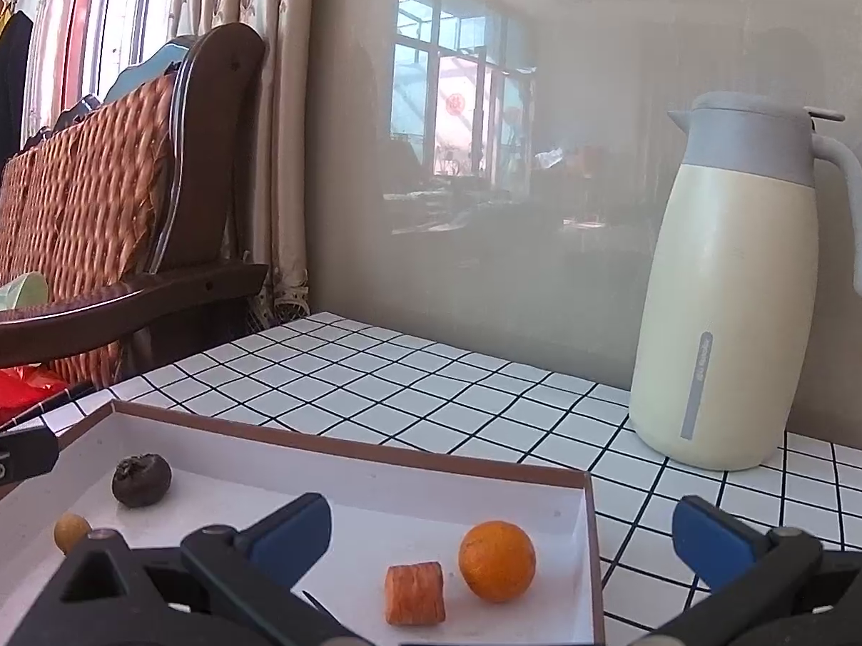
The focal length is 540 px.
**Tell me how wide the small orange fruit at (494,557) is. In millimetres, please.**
36

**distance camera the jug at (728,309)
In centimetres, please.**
33.3

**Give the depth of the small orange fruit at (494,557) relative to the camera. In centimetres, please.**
23.6

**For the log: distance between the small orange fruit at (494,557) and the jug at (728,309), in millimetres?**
223

